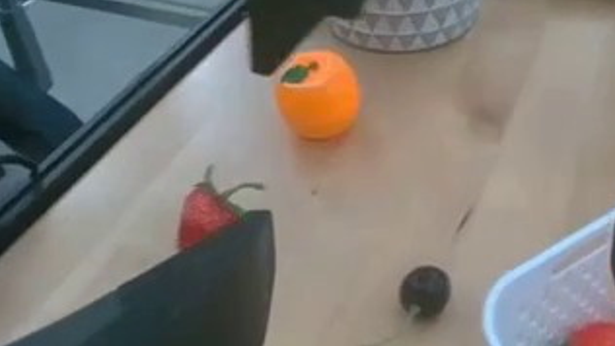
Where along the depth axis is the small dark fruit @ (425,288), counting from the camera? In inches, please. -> 11.6 inches
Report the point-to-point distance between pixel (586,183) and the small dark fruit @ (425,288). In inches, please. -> 5.1 inches
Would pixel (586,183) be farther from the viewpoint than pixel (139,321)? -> yes
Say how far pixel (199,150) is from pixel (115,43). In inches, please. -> 77.8 inches
